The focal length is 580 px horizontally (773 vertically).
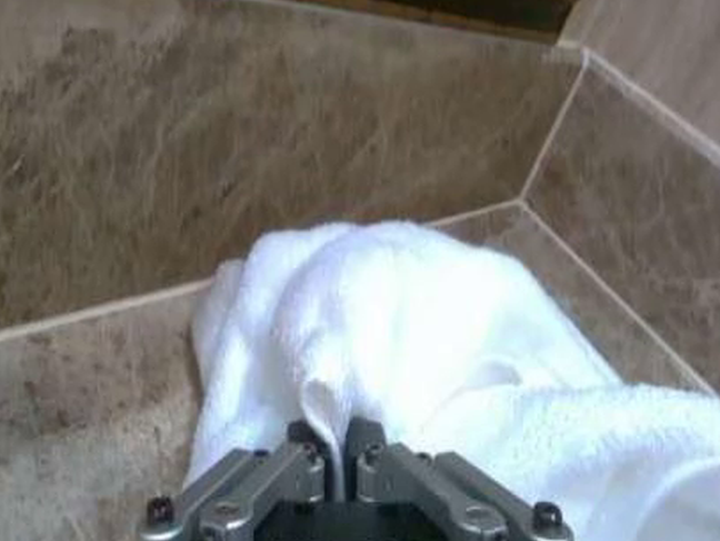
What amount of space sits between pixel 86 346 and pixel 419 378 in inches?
5.69

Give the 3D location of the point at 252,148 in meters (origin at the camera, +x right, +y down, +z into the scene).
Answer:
(-0.055, -0.046, 0.289)

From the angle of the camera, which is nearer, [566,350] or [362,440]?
[362,440]

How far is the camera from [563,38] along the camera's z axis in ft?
1.568

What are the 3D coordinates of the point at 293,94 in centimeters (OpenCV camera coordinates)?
(-3.5, -6.7, 29.3)

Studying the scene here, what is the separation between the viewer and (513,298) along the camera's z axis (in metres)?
0.248

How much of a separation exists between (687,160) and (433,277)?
0.339 meters

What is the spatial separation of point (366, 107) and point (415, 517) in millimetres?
225

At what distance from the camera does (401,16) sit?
32.7cm

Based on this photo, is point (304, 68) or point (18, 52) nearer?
point (18, 52)

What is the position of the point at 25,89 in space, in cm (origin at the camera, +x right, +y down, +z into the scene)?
(-12.2, -4.9, 19.8)

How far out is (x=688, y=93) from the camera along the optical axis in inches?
19.09

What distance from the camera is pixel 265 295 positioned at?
227 mm

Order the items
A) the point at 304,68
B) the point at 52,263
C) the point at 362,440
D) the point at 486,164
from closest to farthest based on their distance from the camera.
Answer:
the point at 362,440
the point at 52,263
the point at 304,68
the point at 486,164

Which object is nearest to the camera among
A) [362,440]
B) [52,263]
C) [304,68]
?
[362,440]

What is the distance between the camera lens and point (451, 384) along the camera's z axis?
0.221m

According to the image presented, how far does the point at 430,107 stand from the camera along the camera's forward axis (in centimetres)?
38.2

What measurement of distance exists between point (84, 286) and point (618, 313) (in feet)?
1.375

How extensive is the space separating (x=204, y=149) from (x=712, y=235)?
1.306ft

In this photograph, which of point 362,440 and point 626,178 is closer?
point 362,440

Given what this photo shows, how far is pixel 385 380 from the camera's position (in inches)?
8.08

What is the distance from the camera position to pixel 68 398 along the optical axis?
0.734 ft

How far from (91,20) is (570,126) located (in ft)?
1.400
